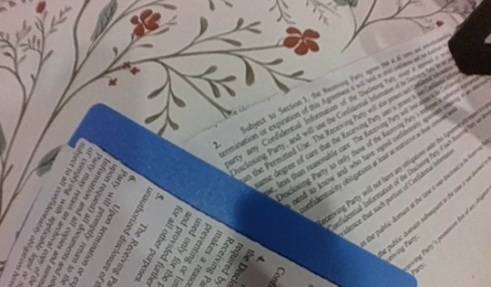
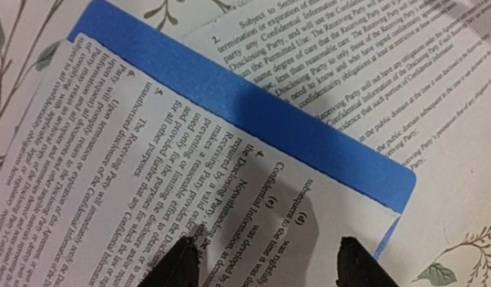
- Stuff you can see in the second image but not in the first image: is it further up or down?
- Down
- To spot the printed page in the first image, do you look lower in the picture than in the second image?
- Yes
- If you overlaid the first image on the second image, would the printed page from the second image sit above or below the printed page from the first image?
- Above
